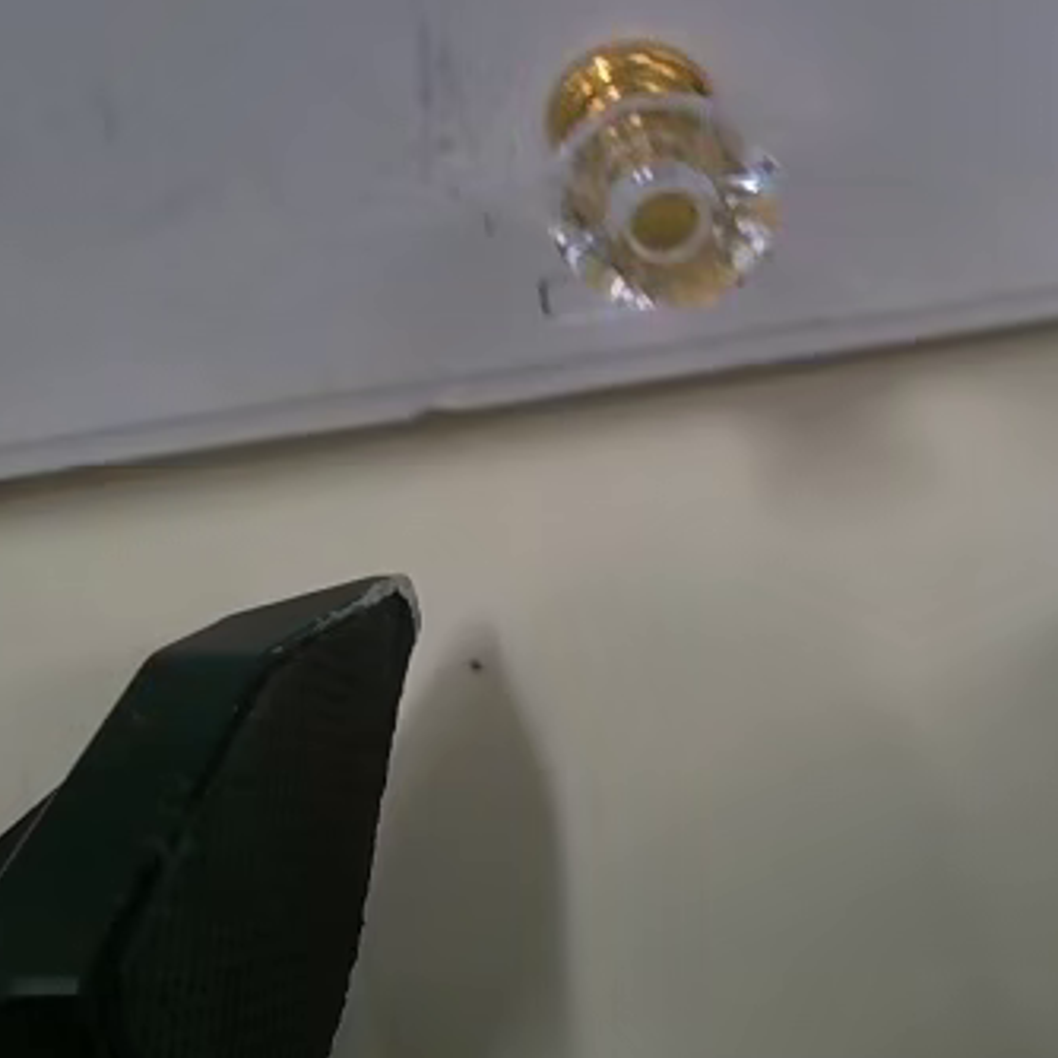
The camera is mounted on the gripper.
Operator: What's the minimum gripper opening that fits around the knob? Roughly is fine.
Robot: Around 2 cm, I'd say.
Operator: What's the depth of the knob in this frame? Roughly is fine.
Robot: 10 cm, roughly.
